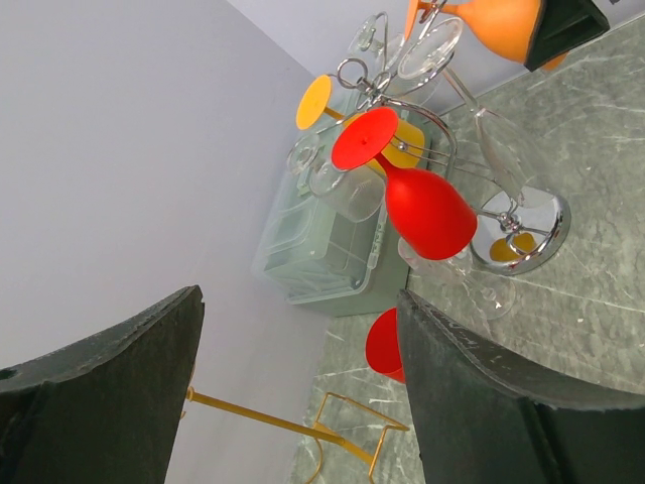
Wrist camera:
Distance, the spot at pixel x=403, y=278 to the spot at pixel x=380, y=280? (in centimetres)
6.8cm
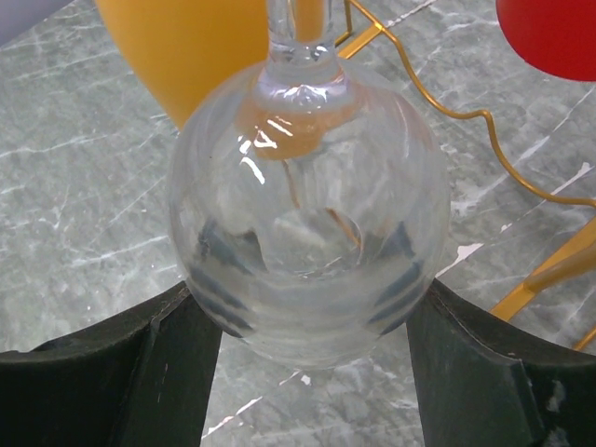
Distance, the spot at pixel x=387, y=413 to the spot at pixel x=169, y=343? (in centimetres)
25.0cm
